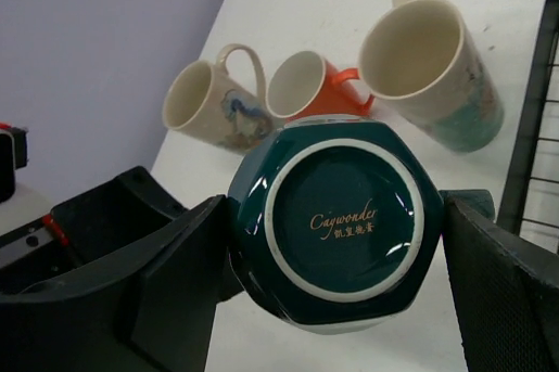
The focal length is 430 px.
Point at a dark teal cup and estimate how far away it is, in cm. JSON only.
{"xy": [334, 223], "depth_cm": 12.3}
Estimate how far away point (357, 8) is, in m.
0.600
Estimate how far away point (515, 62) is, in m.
0.427
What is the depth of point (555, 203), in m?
0.349
